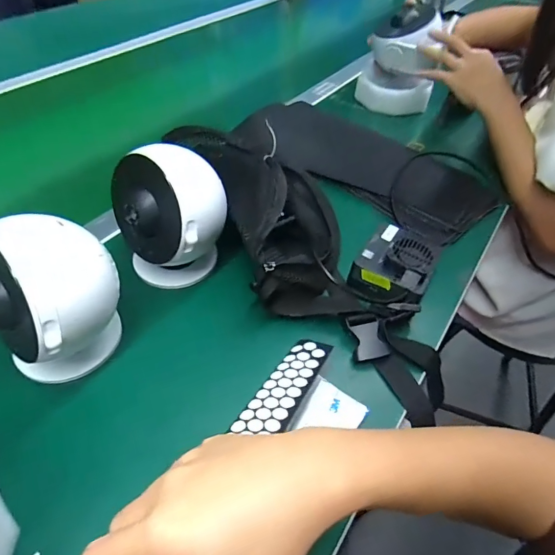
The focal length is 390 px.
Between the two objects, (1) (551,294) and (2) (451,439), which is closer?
(2) (451,439)

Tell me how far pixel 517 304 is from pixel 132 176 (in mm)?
585

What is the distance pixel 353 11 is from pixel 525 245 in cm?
207.3

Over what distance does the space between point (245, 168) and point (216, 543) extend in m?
0.32

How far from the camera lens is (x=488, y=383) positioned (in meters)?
1.19

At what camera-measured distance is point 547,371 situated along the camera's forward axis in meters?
0.89

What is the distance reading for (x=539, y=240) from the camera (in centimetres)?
50.3

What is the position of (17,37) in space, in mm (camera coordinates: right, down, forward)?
(-685, -631, 1037)

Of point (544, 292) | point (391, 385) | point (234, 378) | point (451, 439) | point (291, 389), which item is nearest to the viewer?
point (451, 439)

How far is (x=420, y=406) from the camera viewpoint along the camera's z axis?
1.060 feet

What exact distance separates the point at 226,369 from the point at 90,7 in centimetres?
120.2

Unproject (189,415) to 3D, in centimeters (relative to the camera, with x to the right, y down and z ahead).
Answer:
(-7.9, 12.4, 35.0)

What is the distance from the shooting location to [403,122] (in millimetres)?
672

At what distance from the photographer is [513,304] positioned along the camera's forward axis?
1.999ft

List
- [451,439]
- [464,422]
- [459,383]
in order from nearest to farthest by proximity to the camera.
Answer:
[451,439] → [464,422] → [459,383]

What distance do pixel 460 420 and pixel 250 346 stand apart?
2.764 ft

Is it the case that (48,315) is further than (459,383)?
No

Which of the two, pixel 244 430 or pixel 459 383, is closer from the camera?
pixel 244 430

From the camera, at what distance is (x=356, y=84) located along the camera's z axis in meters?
0.68

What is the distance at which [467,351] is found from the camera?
3.961ft

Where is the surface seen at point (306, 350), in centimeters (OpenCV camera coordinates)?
(2.3, 5.9, 31.5)

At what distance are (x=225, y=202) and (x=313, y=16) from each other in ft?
6.90

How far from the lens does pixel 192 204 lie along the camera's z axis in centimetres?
32.8
